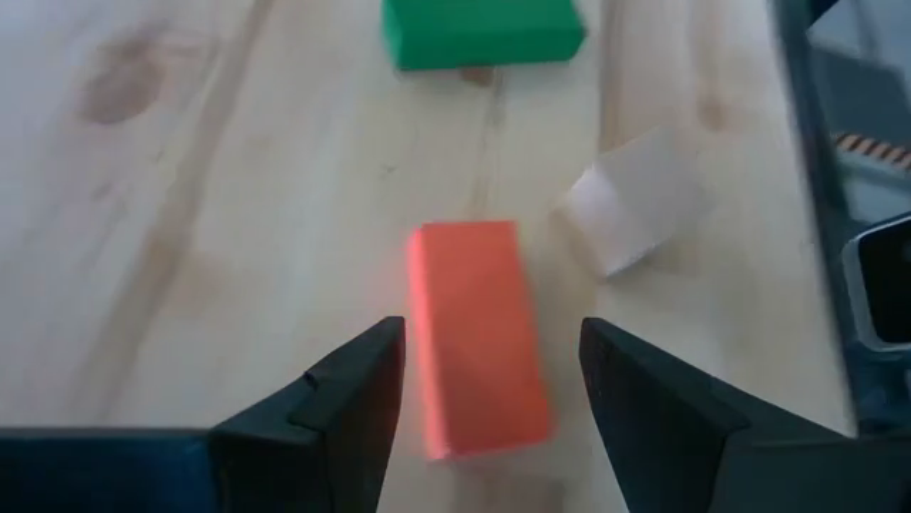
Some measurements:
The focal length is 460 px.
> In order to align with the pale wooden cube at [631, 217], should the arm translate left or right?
Right.
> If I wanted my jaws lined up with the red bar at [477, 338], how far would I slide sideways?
Left by 5mm.
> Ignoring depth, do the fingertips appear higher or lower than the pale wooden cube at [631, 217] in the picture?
Lower.
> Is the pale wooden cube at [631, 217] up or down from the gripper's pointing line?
Up.
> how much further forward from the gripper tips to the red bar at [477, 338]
Roughly 9mm.
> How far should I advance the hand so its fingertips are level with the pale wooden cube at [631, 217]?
Roughly 38mm.
